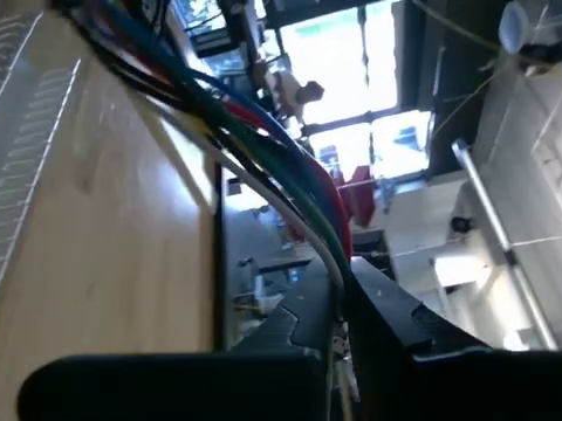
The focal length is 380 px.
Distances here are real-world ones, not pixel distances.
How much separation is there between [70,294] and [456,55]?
4.332 m

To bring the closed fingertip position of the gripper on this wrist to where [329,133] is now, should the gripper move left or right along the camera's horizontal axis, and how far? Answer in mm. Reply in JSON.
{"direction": "right", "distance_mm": 535}

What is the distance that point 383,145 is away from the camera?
434.2 cm

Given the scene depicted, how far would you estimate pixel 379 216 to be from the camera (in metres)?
4.732

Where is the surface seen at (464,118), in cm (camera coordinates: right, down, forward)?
(213.8, -107.1, 427.2)

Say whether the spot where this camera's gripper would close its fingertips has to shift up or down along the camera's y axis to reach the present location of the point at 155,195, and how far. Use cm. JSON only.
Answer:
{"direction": "up", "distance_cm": 3.9}

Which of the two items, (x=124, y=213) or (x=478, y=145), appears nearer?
(x=124, y=213)

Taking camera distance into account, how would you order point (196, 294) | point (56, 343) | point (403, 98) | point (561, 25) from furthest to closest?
point (403, 98), point (561, 25), point (196, 294), point (56, 343)

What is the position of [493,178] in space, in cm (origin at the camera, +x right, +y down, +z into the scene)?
(254.0, -38.5, 435.2)

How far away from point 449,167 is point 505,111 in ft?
3.136

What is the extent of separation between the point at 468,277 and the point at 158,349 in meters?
4.821

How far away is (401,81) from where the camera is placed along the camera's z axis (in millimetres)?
3929

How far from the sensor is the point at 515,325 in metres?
3.772

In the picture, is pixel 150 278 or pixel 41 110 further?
pixel 150 278

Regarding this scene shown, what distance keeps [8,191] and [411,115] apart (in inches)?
171.09

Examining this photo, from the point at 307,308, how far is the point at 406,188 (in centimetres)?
482.7

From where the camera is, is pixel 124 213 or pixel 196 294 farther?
pixel 196 294

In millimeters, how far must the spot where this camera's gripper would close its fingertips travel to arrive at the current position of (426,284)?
4995

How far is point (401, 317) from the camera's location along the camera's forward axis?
67 mm

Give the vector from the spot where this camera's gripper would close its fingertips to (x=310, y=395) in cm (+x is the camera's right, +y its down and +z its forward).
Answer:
(-1.5, -0.2, -7.4)

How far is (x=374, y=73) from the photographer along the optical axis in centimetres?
385.6

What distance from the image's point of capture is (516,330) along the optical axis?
3.764 m

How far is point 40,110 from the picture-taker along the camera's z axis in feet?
1.188

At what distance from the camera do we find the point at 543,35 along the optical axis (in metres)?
3.014

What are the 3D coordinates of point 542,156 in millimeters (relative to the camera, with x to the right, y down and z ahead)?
(2489, -518, 3423)

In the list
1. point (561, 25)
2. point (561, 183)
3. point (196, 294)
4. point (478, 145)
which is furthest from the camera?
point (478, 145)

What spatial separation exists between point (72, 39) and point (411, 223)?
15.381 feet
